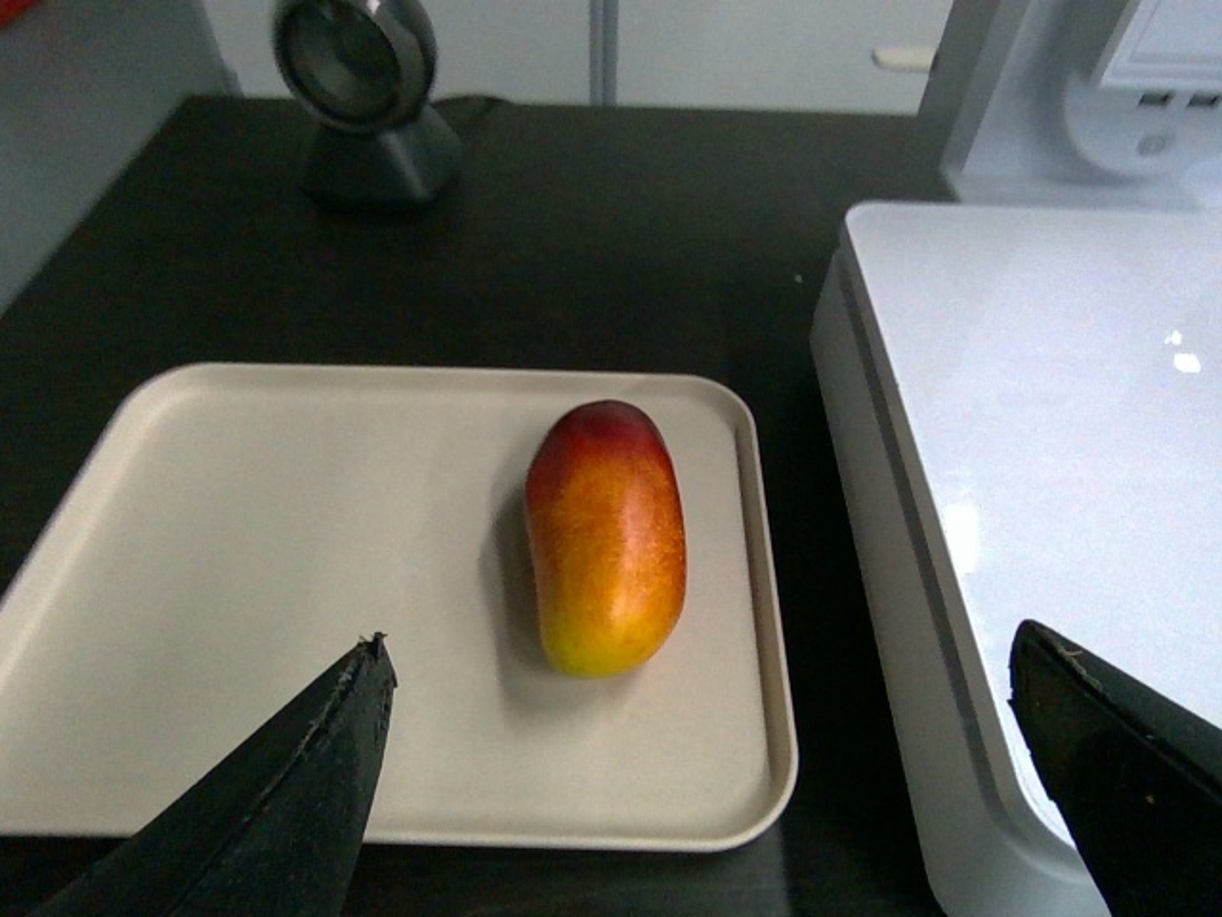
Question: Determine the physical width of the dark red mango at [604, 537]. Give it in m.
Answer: 0.056 m

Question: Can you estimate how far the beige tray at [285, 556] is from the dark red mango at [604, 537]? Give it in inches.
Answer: 5.8 in

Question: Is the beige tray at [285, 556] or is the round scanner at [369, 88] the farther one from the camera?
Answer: the round scanner

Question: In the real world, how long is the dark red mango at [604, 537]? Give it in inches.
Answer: 4.2 in

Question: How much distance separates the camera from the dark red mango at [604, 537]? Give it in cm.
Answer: 26.8 cm

